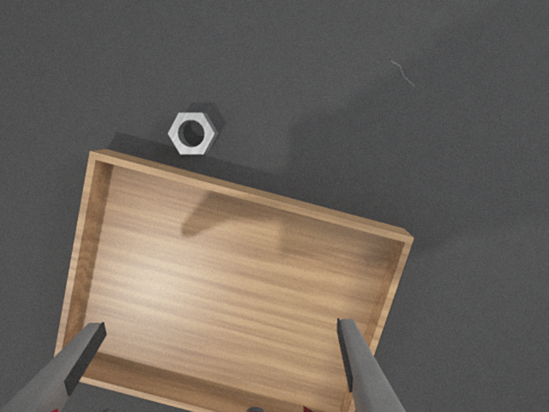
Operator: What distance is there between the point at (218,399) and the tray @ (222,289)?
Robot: 61 mm
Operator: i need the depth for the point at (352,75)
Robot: 196 mm
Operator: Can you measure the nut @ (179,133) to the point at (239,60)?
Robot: 45 mm
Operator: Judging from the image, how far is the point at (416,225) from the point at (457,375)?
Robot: 87 mm
